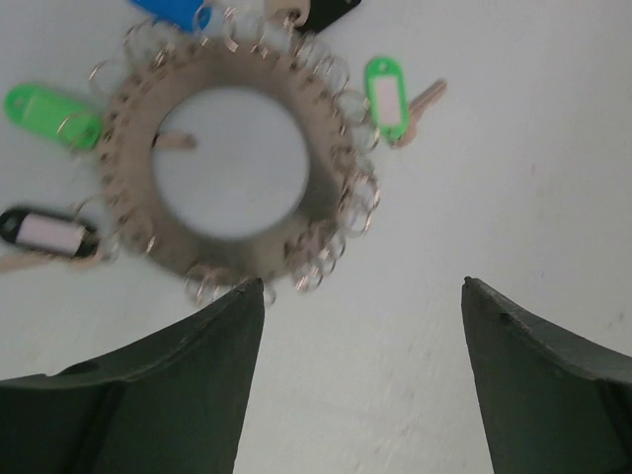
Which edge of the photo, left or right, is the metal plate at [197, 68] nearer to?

left

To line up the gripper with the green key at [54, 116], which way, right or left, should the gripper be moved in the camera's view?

left

